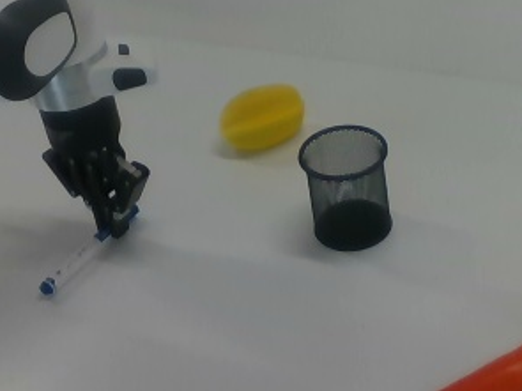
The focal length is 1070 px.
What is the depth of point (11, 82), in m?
0.915
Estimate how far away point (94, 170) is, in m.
1.092
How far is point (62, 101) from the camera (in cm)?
102.6
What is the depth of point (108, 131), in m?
1.071
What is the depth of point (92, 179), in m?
1.103
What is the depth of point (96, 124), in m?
1.057
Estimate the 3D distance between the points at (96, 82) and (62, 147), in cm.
8.5
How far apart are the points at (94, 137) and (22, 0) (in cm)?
18.6
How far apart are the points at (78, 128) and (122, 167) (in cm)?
6.5
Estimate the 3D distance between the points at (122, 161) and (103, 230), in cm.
11.2
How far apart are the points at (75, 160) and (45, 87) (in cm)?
11.4
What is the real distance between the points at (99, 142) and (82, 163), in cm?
5.4
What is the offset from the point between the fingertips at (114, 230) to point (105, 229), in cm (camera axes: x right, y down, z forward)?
-0.9, -0.2, -0.2
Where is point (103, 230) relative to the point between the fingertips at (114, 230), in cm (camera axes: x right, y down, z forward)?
-1.1, 0.0, -0.4
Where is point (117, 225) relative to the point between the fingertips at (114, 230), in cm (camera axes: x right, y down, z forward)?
0.8, -0.8, -2.3
